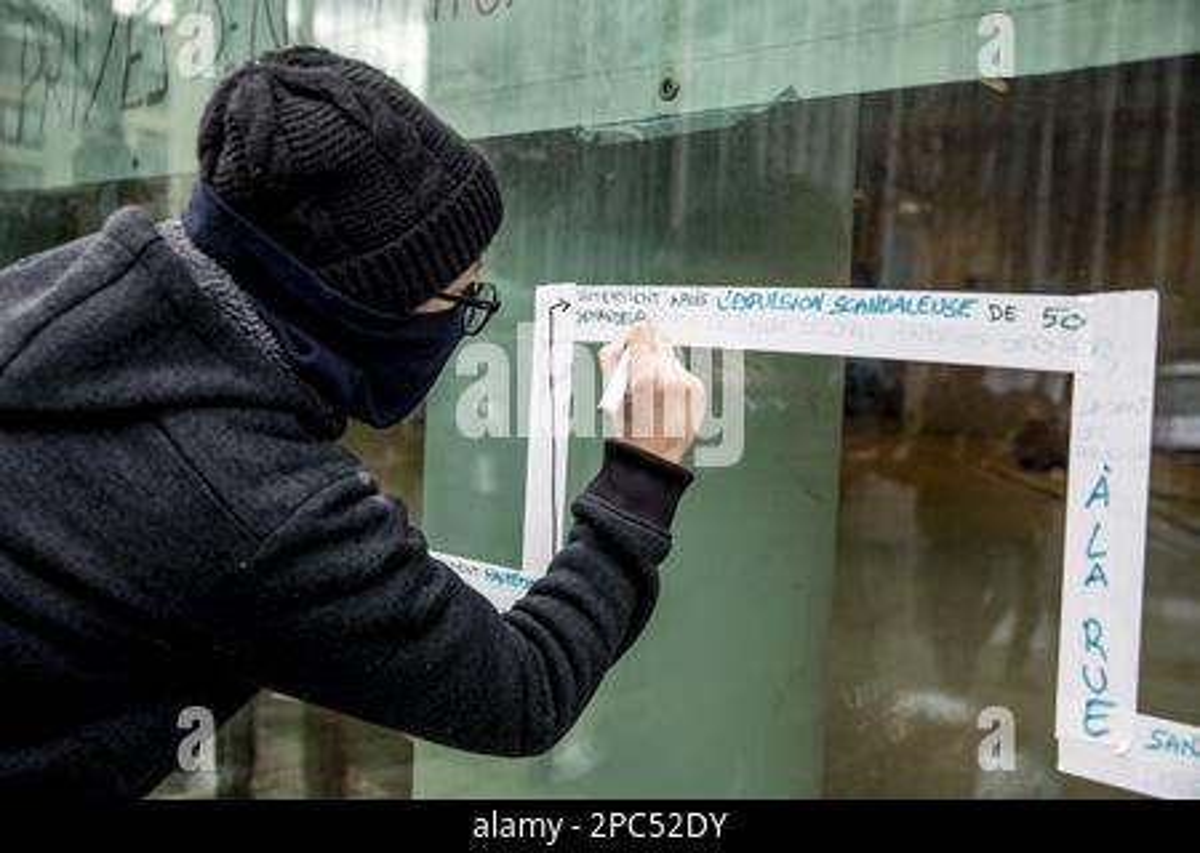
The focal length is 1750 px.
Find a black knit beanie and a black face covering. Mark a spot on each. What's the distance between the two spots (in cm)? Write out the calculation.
Black knit beanie: at (350, 174), depth: about 138.2 cm
Black face covering: at (326, 321), depth: about 142.3 cm
Offset in the image plane: about 11.6 cm
Depth offset = 142.3 - 138.2 = 4.1 cm
Total distance = sqrt(offset in the image plane^2 + depth offset^2) = sqrt(11.6^2 + 4.1^2) = 12.3 cm
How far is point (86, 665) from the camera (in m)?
1.37
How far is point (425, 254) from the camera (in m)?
1.44
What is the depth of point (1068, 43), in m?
1.60
